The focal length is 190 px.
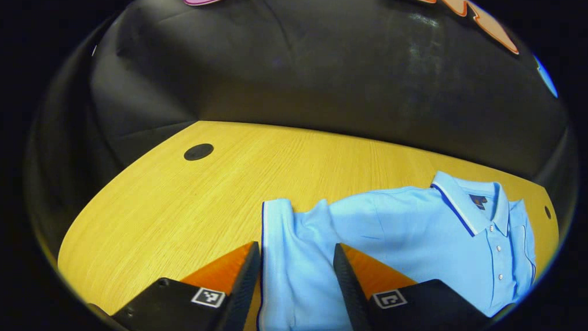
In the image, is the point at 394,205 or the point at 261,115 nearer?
the point at 394,205

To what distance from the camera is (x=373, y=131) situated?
0.282 metres

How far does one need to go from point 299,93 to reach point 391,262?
11.09 inches

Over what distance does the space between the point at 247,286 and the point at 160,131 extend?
0.473m

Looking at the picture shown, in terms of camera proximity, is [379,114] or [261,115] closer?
[379,114]

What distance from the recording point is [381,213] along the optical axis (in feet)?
0.511

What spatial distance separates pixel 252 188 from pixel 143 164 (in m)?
0.230

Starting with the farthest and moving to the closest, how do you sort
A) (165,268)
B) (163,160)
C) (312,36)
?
(163,160)
(312,36)
(165,268)

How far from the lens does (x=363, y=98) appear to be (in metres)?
0.250

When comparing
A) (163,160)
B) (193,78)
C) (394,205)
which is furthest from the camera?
(193,78)

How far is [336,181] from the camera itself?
0.647 feet

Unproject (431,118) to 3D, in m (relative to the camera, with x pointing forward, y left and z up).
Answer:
(0.226, -0.217, 0.089)

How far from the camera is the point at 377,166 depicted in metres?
0.216

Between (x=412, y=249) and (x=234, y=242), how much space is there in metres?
0.155

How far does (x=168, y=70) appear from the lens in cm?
28.2

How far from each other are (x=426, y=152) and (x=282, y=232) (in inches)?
10.61

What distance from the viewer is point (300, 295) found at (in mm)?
96

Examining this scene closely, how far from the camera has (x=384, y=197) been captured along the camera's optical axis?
0.170 meters

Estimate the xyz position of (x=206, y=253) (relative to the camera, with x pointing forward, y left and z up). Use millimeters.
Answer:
(126, 74, -82)

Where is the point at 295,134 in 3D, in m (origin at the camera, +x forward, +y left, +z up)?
(0.294, -0.003, 0.056)

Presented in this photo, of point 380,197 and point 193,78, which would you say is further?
point 193,78

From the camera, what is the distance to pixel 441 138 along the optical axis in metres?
0.239

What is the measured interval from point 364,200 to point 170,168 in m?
0.262
